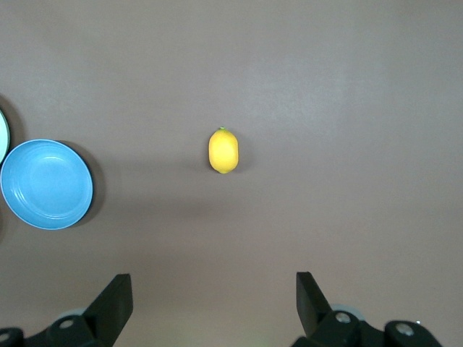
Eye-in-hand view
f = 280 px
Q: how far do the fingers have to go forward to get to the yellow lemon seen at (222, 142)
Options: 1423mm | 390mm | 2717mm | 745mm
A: 390mm
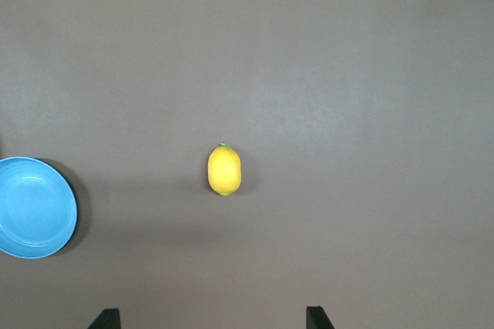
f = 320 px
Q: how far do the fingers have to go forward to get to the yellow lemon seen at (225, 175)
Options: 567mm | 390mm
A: 390mm
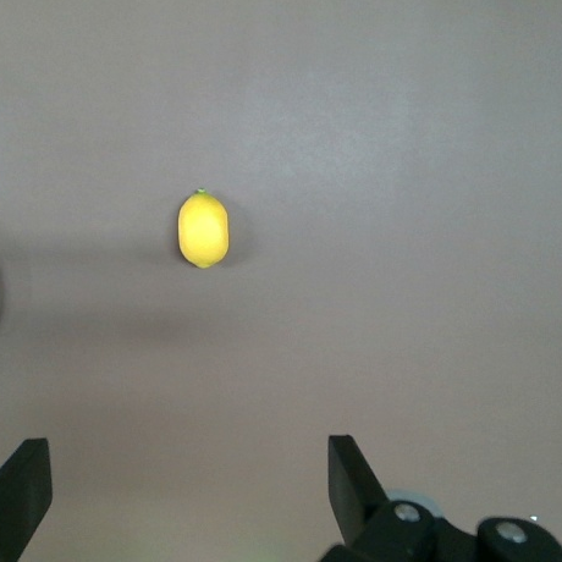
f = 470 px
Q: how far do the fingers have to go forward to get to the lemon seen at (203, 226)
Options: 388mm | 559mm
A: 388mm
